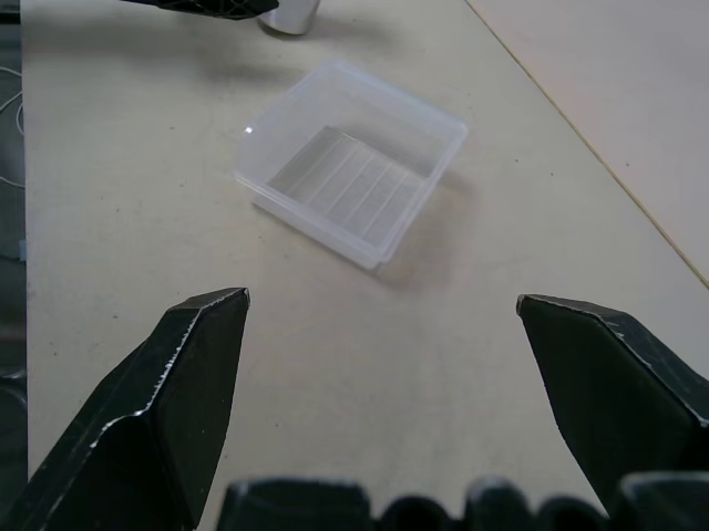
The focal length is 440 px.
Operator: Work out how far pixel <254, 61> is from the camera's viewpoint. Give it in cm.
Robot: 33.3cm
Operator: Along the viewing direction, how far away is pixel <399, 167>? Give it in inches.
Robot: 11.7in
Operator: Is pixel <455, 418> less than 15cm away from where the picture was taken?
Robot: no
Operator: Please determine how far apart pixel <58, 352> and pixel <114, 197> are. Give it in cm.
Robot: 9.1cm
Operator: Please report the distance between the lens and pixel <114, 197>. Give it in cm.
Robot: 24.4cm
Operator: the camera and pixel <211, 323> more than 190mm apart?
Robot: no
